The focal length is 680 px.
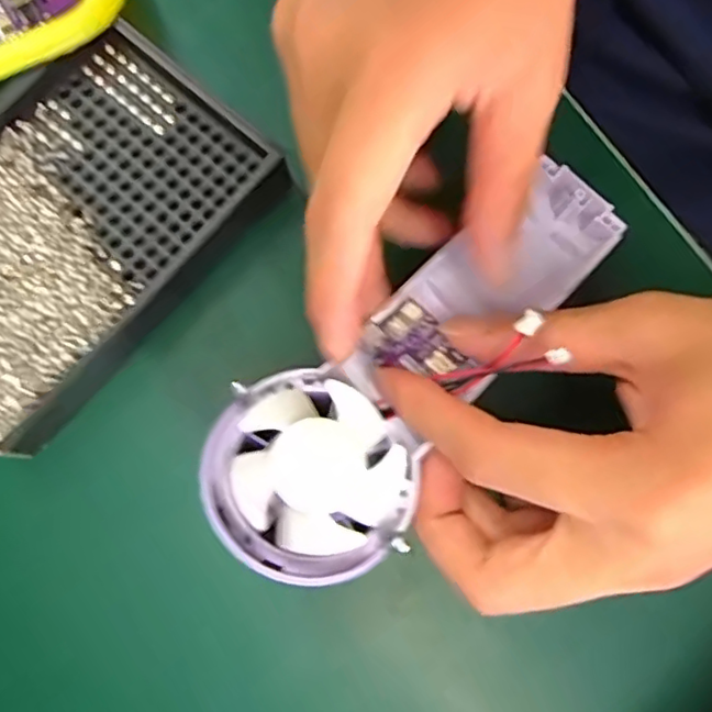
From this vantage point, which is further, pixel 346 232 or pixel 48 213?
pixel 48 213

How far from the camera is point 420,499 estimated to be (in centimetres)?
21.0

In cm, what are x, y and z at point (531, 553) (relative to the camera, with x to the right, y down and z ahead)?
(4.9, 5.6, 19.1)

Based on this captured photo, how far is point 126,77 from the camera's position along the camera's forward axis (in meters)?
0.251

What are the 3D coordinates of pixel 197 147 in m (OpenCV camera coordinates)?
(-0.058, -0.076, 0.248)

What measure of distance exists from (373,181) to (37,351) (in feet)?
0.422

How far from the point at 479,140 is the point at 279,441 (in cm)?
10.5

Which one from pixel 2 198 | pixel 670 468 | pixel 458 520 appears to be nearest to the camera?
pixel 670 468

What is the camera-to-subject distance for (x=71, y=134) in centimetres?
24.8

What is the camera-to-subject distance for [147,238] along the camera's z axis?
242 mm

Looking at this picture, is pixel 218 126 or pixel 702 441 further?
pixel 218 126

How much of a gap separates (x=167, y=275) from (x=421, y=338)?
8.9cm

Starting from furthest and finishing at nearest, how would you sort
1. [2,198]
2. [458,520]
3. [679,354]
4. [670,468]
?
[2,198] > [458,520] > [679,354] > [670,468]

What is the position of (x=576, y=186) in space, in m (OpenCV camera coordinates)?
(0.080, -0.061, 0.246)

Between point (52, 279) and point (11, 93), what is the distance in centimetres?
6.8

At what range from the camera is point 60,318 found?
0.230 meters

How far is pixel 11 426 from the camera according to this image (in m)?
0.221

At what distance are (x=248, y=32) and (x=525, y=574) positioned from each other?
0.781 feet

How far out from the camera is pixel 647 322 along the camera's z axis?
19.3 centimetres

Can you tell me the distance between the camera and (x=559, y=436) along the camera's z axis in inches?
7.06

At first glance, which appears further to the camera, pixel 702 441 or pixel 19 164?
pixel 19 164

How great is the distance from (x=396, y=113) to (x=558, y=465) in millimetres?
97

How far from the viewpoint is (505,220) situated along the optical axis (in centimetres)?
20.5
